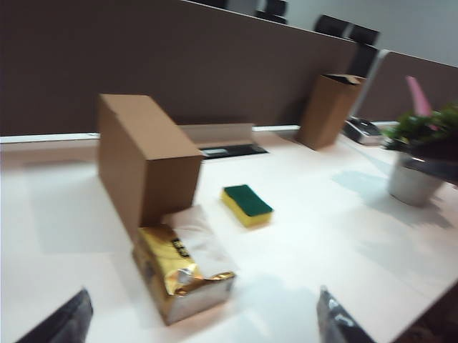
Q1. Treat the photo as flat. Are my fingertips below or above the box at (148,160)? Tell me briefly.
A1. In the photo, the fingertips are below the box at (148,160).

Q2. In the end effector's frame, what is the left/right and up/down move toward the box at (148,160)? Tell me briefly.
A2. Go 111 mm to the left and 119 mm down.

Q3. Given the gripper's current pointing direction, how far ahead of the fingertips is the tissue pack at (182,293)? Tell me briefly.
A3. Around 221 mm forward.

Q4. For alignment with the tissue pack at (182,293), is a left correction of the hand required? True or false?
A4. true

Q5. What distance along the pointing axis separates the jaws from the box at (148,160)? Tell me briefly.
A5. Looks like 326 mm.

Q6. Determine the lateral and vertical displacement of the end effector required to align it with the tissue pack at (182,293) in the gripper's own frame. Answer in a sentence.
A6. Move the gripper 60 mm to the left and 254 mm down.

